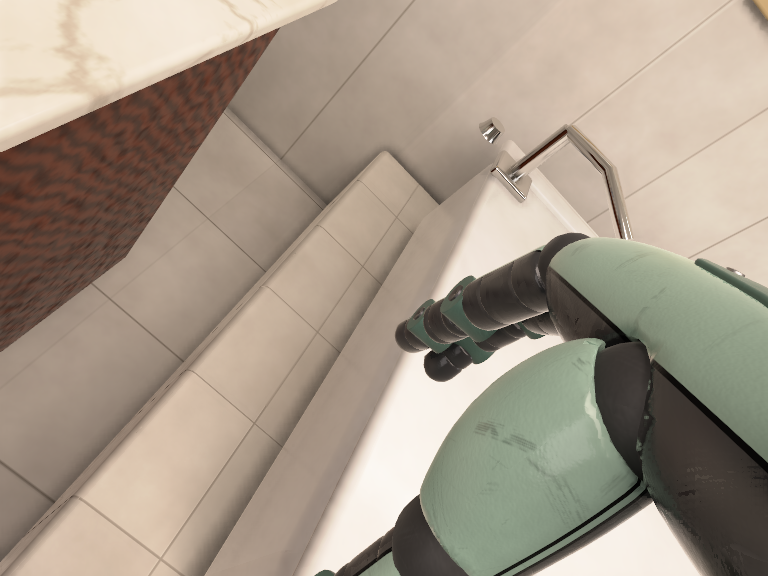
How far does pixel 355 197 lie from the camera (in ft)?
5.71

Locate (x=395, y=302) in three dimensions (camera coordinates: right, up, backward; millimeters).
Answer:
(25, -32, -1246)

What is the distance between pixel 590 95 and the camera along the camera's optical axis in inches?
66.17

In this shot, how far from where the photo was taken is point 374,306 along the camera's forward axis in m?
1.38

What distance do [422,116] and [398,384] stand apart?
1.27 m

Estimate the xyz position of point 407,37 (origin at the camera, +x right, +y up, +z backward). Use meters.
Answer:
(0.074, 0.784, -1.767)

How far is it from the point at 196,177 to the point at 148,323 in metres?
0.58

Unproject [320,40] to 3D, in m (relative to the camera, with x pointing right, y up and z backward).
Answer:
(-0.210, 0.820, -1.869)

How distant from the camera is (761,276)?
1812 mm

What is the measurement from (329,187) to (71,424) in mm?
1249

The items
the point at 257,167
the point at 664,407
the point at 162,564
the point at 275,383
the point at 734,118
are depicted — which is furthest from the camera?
the point at 257,167

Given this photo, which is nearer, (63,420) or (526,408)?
(526,408)

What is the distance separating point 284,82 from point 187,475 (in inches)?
57.12

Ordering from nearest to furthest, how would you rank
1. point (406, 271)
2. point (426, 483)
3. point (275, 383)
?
point (426, 483), point (275, 383), point (406, 271)

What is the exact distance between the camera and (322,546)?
25.65 inches

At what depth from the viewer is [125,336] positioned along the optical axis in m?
1.47

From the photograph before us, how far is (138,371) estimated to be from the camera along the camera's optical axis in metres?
1.44

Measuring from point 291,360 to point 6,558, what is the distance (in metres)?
0.63

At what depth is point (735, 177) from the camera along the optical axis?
167.2cm

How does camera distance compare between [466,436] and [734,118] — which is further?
[734,118]

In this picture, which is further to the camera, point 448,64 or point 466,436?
point 448,64

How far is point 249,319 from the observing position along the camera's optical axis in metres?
1.27

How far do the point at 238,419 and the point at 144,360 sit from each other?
47.5 centimetres
